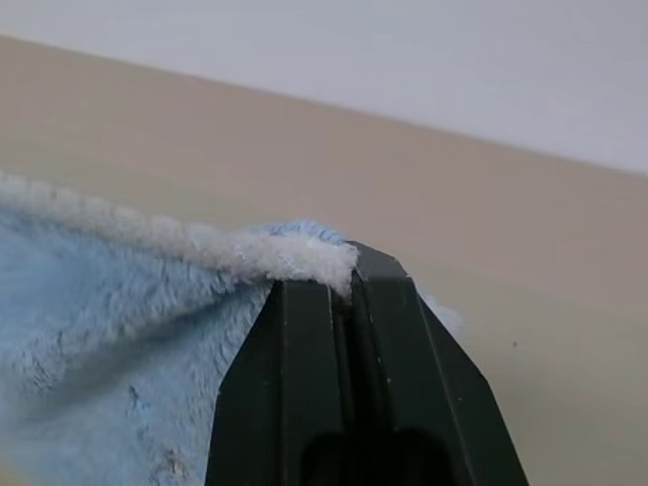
Tell me the distance from the viewpoint to the spot at column 380, row 407.
A) 0.06 meters
B) 0.04 meters

A

Estimate the camera's range to the spot at column 372, row 330.
A) 0.07 meters
B) 0.04 meters
C) 0.03 meters
D) 0.12 meters

A

depth from camera for the spot at column 477, row 435
A) 0.06 meters
B) 0.04 meters

A

At what distance from the camera does the spot at column 301, row 318 appear?
A) 0.07 meters
B) 0.03 meters
C) 0.04 meters
D) 0.05 meters

A

Is the spot at column 263, row 241 more distant from the camera than 0.05 meters?
A) Yes
B) No

A

Quick one: depth of the spot at column 404, row 305?
A) 0.08 meters
B) 0.04 meters
C) 0.30 meters
D) 0.15 meters

A

what's the real distance the spot at column 263, row 241 to the spot at column 484, row 403

0.04 meters

The spot at column 372, row 330 and the spot at column 380, row 407: distance?

0.01 meters

